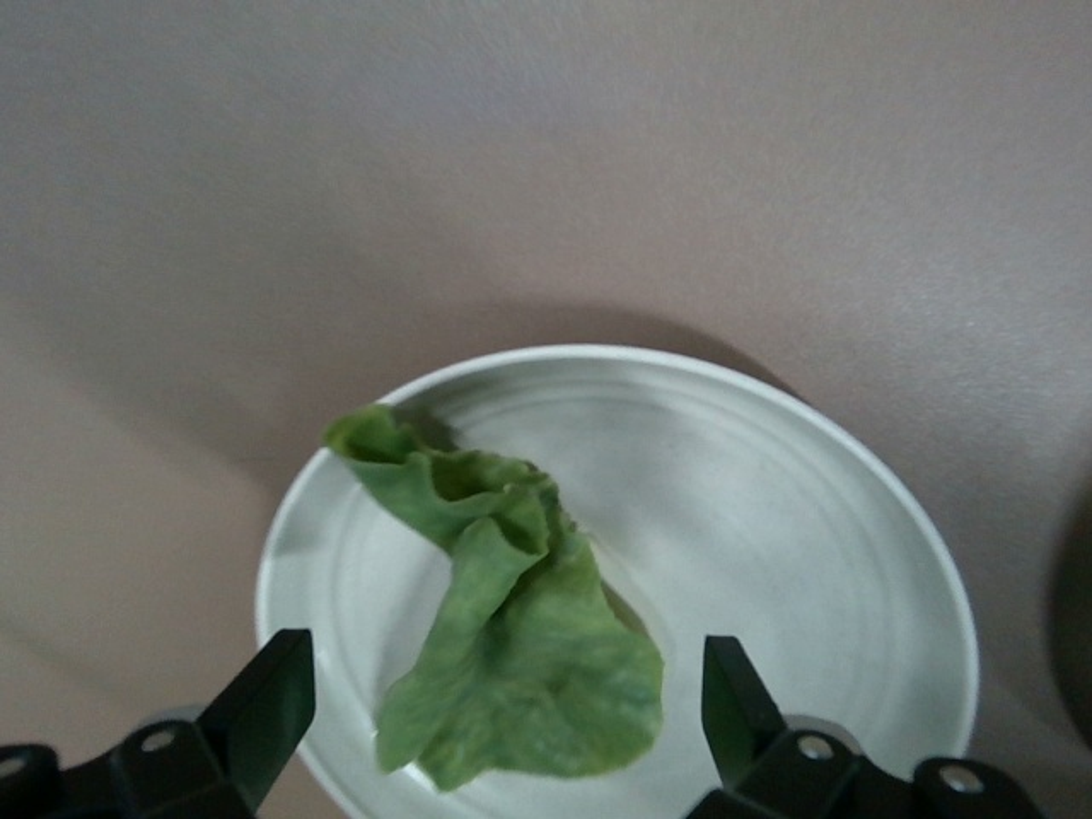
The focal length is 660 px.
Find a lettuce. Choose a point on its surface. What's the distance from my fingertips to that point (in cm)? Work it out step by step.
Where the fingertips would meet: pixel (509, 666), depth: about 16.4 cm
Lettuce: pixel (512, 632), depth: about 17.3 cm
Forward = object depth - fingertip depth = 17.3 - 16.4 = 0.9 cm
Right of the fingertips: about 0.0 cm
Down from the fingertips: about -0.6 cm
Total distance = sqrt(forward^2 + right^2 + down^2) = sqrt(0.9^2 + 0.0^2 + (-0.6)^2) = 1.1 cm
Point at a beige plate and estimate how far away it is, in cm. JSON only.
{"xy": [819, 546], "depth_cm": 18.1}
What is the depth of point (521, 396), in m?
0.173
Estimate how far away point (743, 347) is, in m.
0.173
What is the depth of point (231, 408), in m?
0.204
